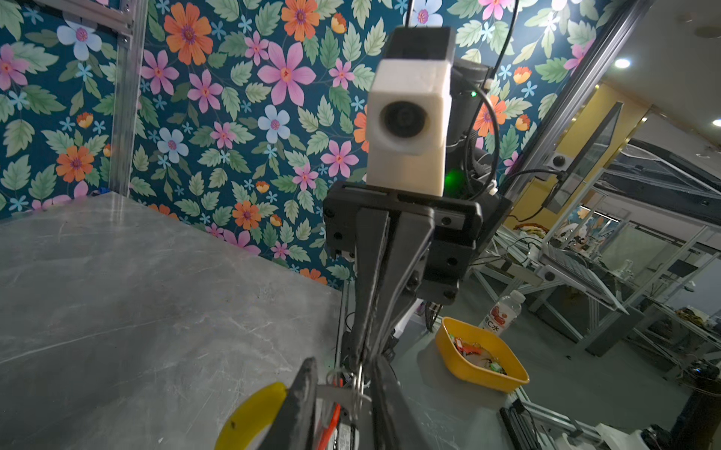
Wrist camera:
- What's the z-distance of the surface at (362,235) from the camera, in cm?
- 14.9 centimeters
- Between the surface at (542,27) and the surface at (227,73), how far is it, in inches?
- 29.5 inches
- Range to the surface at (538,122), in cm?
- 63.3 centimeters
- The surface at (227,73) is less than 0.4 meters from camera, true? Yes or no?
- no
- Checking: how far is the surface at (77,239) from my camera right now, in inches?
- 20.9 inches
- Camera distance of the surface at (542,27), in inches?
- 22.2 inches
